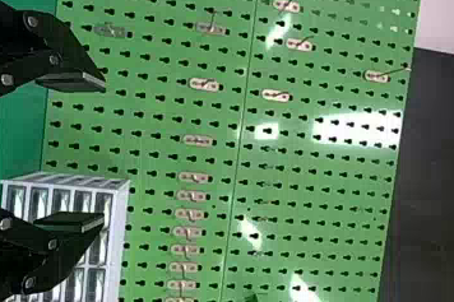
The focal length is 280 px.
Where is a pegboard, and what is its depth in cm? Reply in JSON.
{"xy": [288, 152], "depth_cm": 77.9}
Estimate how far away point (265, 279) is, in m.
0.79
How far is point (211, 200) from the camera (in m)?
0.75
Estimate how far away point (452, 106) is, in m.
0.92
